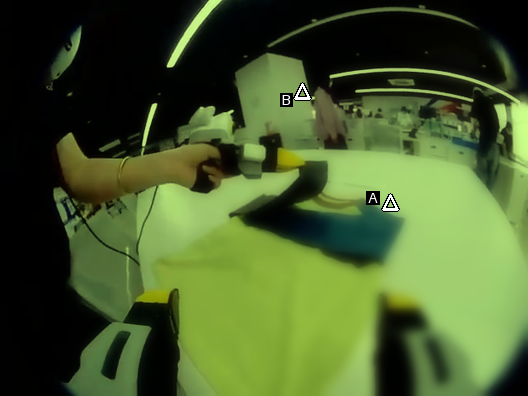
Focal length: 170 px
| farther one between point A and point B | Point B. |
